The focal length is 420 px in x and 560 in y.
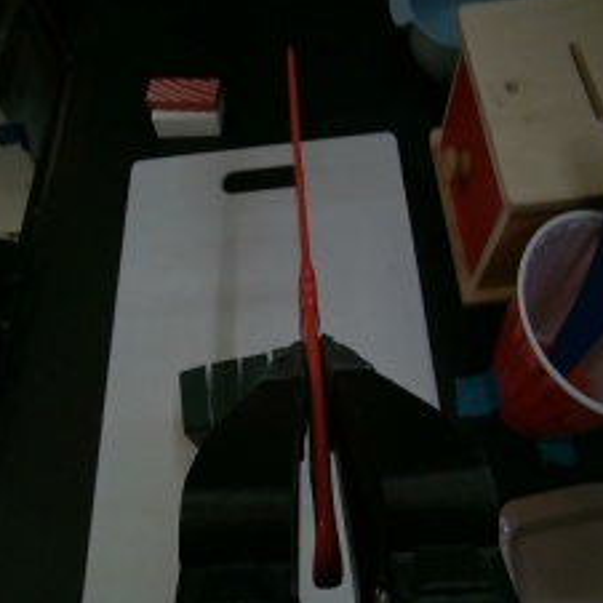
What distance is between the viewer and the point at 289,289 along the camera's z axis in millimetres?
378

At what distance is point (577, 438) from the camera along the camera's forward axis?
31.9cm

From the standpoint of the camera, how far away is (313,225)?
0.402 m

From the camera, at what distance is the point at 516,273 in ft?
1.101

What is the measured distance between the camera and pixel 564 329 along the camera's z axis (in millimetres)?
287

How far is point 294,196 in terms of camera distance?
1.363 ft
